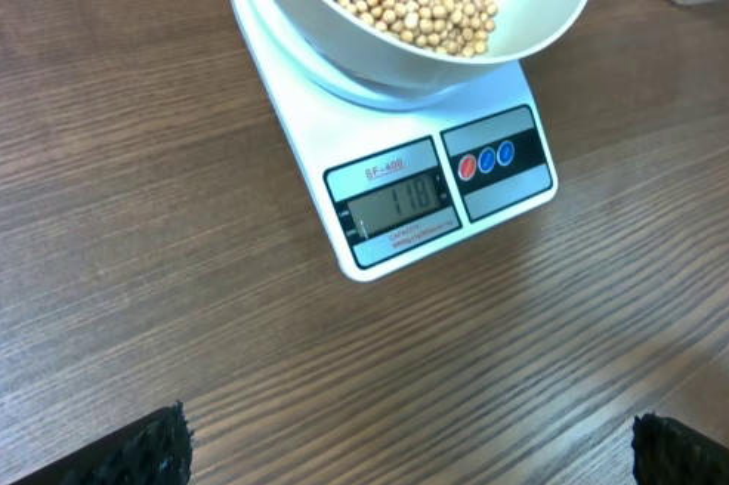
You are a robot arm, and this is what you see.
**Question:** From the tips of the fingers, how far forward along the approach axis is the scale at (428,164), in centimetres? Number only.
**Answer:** 19.5

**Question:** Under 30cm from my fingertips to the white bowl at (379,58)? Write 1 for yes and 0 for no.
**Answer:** 1

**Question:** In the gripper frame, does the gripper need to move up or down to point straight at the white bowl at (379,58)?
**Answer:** up

